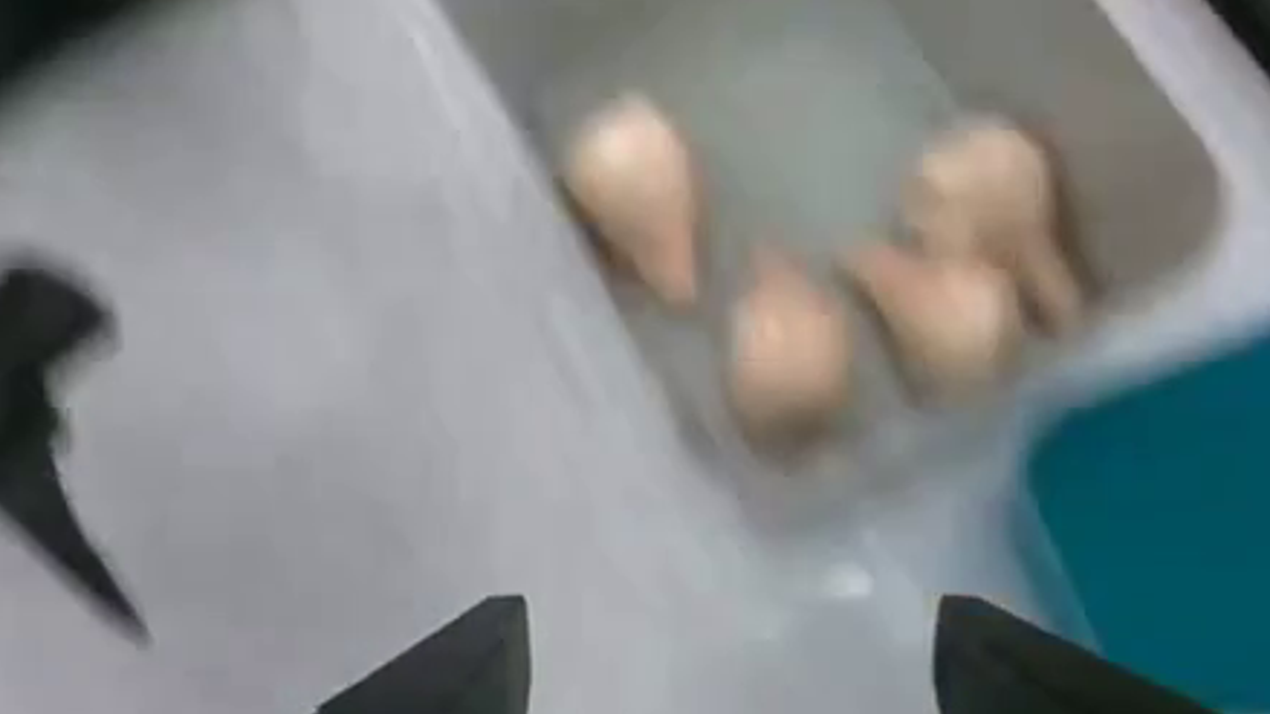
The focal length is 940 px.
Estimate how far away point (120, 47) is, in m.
0.366
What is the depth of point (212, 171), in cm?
34.8
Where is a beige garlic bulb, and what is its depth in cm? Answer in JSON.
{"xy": [629, 171], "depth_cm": 27.8}
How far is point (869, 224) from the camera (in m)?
0.298
